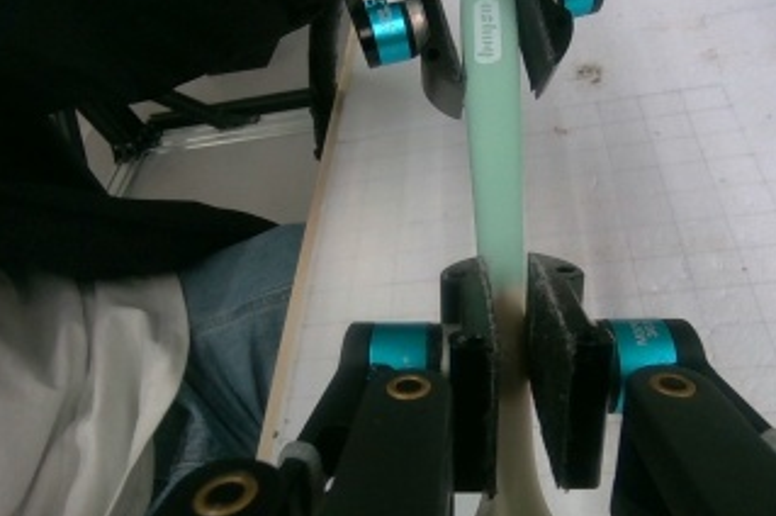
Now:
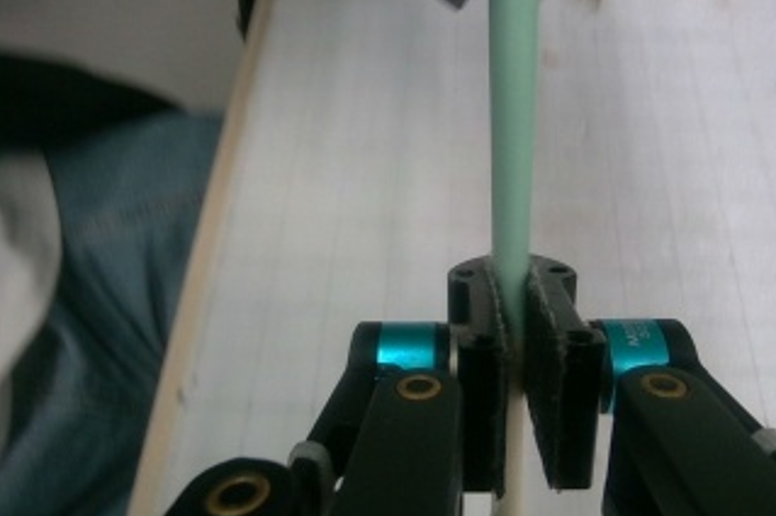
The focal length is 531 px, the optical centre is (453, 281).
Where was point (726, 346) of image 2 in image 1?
[747, 346]
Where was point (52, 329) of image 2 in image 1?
[183, 406]
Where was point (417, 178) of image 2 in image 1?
[456, 242]
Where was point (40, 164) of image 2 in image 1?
[174, 282]
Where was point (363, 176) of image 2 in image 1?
[412, 247]
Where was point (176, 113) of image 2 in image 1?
[272, 228]
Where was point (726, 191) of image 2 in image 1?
[731, 211]
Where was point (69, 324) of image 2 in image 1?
[195, 401]
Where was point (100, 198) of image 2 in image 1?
[217, 300]
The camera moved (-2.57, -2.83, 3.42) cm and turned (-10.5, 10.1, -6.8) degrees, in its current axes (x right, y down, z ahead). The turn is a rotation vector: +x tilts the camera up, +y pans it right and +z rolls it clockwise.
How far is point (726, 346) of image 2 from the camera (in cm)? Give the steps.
Match in image 1: (747, 346)
Lens distortion: small
Corrected for the turn = (747, 346) rotated by (10.5, -10.1, 6.8) degrees = (629, 273)
Disparity in x = 629 − 726 = -97 px
Pixels from centre = 629 − 453 = 176 px
Depth = (focal length × move right − pixels from centre × move ahead) / disparity = (531 × (-2.57) − 176 × 3.42) / (-97) = (-1364.67 − 601.92) / (-97) = -1966.59 / (-97) = 20.3 cm
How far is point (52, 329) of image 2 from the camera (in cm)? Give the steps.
Match in image 1: (183, 406)
Lens distortion: small
Corrected for the turn = (183, 406) rotated by (10.5, -10.1, 6.8) degrees = (51, 274)
Disparity in y = 274 − 329 = -55 px
Pixels from centre = 274 − 281 = -7 px
Depth = (focal length × move down − pixels from centre × move ahead) / disparity = (531 × (-2.83) − (-7) × 3.42) / (-55) = (-1502.73 − (-23.94)) / (-55) = -1478.79 / (-55) = 26.9 cm
